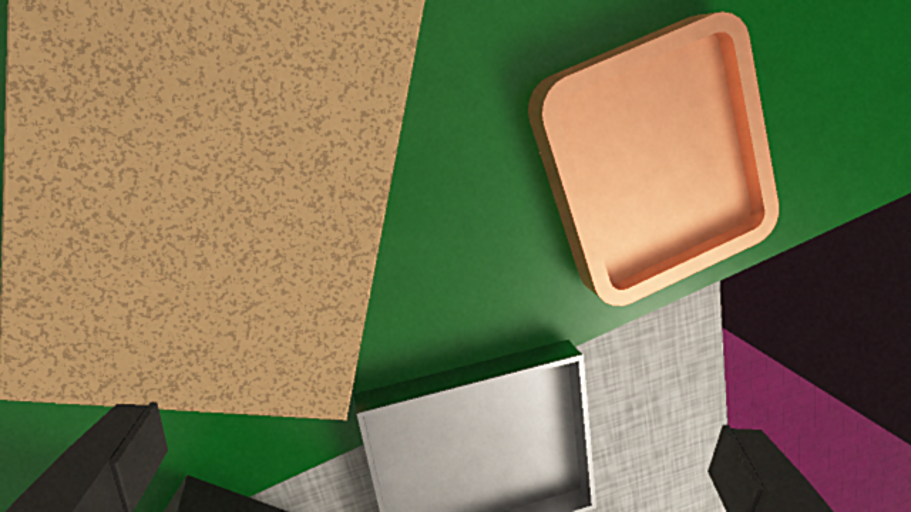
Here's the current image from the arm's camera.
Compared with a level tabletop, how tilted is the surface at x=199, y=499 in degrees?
around 90°
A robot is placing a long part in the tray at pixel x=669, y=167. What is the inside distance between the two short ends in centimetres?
around 8.0cm
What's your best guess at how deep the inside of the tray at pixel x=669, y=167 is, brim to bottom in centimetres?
around 0.8cm
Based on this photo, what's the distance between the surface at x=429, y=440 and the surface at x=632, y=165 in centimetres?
around 13.8cm
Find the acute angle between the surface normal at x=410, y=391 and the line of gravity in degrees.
around 89°
